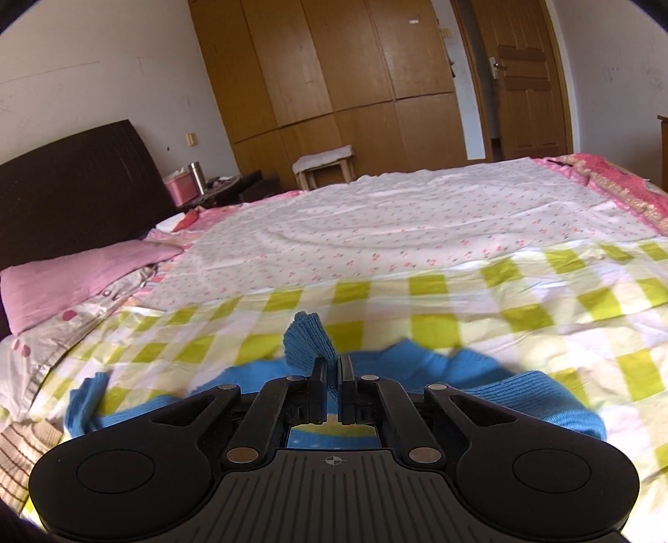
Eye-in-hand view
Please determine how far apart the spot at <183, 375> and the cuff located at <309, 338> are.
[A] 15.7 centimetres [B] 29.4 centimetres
[B] 29.4 centimetres
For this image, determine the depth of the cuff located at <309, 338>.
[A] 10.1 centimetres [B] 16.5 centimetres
[B] 16.5 centimetres
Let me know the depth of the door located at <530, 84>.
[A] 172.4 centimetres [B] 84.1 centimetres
[A] 172.4 centimetres
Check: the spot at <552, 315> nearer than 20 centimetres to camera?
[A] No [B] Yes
[A] No
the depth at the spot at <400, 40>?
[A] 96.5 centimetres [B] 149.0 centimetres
[B] 149.0 centimetres
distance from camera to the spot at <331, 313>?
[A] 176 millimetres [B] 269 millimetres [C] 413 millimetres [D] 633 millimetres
[C] 413 millimetres
